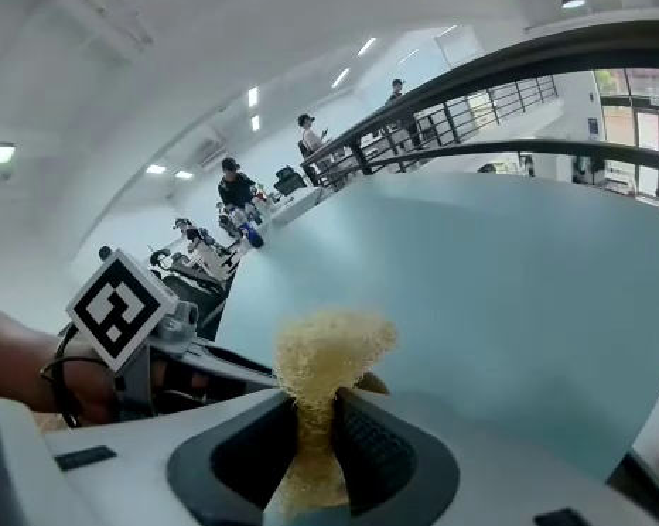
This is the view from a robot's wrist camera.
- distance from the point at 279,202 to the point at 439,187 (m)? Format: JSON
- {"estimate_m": 2.082}
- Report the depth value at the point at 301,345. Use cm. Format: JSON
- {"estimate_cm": 8.6}
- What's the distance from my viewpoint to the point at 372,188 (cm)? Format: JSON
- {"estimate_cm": 84.5}
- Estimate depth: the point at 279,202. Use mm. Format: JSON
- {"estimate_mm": 2369}
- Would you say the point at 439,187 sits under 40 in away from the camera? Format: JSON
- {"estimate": true}
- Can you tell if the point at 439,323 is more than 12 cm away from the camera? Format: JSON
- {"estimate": true}
